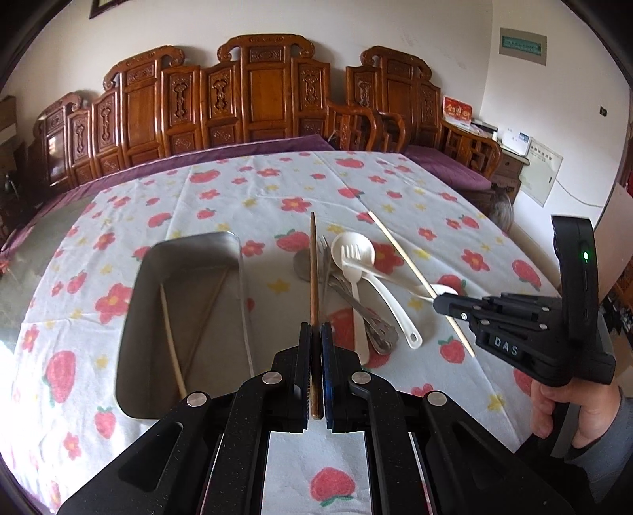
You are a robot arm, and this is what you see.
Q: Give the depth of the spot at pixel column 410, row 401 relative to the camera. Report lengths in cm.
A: 6.8 centimeters
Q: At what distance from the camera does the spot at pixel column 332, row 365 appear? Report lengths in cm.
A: 8.2 centimeters
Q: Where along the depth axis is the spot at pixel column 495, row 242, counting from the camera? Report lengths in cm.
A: 40.3 centimeters
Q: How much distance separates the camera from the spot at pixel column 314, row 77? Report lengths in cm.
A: 102.5 centimeters
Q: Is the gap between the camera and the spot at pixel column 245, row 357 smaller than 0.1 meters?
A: nope
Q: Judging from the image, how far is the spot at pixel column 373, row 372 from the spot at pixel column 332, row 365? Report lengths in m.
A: 0.158 meters
